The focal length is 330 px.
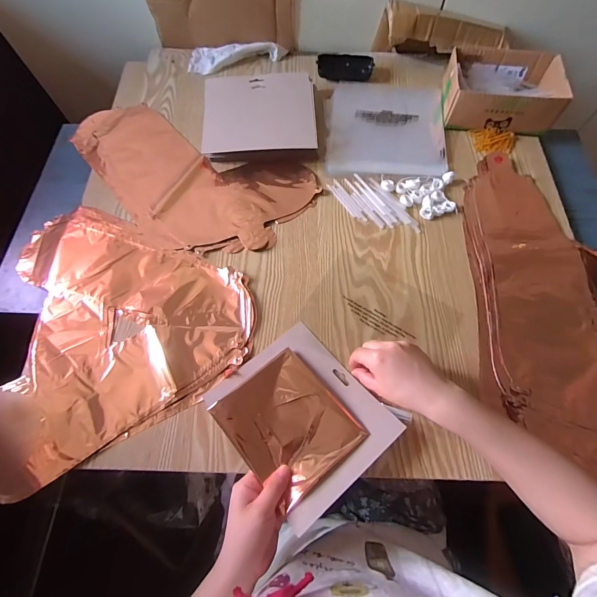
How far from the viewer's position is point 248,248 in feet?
1.70

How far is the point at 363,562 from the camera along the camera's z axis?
36.4 centimetres

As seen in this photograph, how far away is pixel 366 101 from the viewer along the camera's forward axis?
2.081 feet

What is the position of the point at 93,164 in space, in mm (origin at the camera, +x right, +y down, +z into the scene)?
(-377, -247, 603)

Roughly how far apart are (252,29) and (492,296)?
0.71 meters

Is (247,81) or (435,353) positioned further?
(247,81)

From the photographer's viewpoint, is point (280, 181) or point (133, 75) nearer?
point (280, 181)

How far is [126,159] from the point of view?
1.966 feet

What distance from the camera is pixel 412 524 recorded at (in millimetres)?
479

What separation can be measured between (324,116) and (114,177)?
0.40 meters

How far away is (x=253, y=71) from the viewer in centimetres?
68.7

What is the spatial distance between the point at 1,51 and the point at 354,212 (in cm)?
104.3

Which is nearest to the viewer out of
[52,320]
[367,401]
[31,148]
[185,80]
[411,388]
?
[411,388]

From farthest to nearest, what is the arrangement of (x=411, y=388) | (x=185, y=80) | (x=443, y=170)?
(x=185, y=80)
(x=443, y=170)
(x=411, y=388)

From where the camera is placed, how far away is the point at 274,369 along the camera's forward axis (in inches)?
16.65

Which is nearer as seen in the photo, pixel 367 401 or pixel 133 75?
pixel 367 401

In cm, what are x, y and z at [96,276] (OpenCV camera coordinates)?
(-31.3, -3.3, 50.8)

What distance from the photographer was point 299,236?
528 mm

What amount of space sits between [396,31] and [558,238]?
1.585 ft

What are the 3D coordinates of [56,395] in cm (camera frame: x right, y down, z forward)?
(-31.7, 12.8, 43.0)

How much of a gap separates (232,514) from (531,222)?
1.938ft

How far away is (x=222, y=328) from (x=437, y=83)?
24.99 inches

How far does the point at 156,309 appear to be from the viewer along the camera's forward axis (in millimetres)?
479
